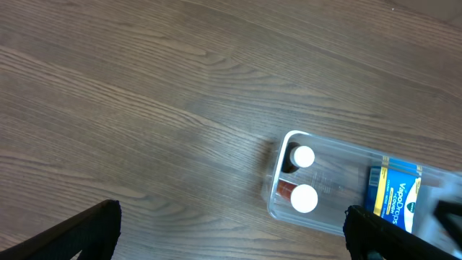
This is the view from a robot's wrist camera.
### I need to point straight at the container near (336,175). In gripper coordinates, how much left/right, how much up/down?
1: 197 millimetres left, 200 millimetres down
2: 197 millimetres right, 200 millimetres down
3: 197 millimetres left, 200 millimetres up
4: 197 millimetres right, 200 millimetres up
2: 197 millimetres right, 200 millimetres down

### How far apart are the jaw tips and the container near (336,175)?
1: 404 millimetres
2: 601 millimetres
1: 404 millimetres

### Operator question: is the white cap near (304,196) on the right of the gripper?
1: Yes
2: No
1: Yes

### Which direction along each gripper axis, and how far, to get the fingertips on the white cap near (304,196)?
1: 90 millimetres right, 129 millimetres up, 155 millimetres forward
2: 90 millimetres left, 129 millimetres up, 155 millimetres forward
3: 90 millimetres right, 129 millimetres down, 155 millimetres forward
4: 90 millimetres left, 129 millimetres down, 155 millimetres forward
3: 90 millimetres right, 129 millimetres down, 155 millimetres forward

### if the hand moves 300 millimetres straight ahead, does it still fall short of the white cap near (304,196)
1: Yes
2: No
2: No

